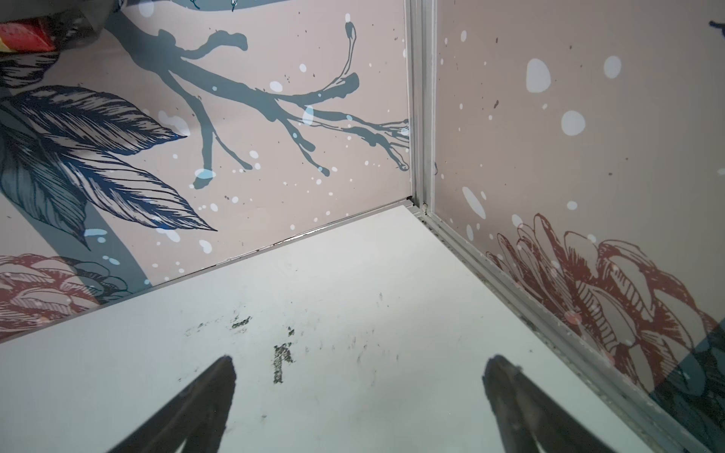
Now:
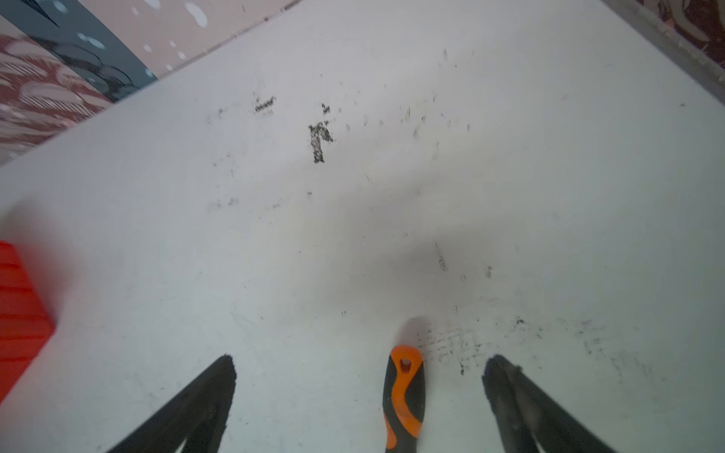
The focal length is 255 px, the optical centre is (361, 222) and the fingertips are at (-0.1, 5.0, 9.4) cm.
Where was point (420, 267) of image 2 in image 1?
out of view
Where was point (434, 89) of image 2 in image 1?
[373, 323]
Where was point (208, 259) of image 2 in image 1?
out of view
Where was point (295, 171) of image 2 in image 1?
[254, 391]
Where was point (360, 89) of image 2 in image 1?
[320, 317]
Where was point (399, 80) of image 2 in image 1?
[349, 313]
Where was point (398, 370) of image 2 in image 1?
out of view
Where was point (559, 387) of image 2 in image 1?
out of view
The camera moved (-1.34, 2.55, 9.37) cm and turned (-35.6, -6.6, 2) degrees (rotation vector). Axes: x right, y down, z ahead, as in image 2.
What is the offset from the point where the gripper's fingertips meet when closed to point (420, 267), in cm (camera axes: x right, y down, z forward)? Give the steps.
In image 1: out of view, so can't triangulate
Estimated depth ≈ 19.3 cm
Right of the camera ≈ 4.5 cm
Down from the camera ≈ 3.1 cm
From the fingertips = (right, down, depth) - fingertips = (4.5, 3.1, 19.3) - (-0.1, 5.0, 9.4) = (4.6, -1.9, 9.9) cm
Between the fingers? no
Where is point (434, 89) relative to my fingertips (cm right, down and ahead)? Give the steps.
In image 1: (373, 323)
Lens distortion: small, but non-square pixels can throw off triangulation
Estimated depth ≈ 24.3 cm
Right of the camera ≈ 7.0 cm
Down from the camera ≈ -11.9 cm
From the fingertips = (right, down, depth) - fingertips = (7.0, -11.9, 24.3) - (-0.1, 5.0, 9.4) = (7.1, -16.9, 14.9) cm
Between the fingers? no
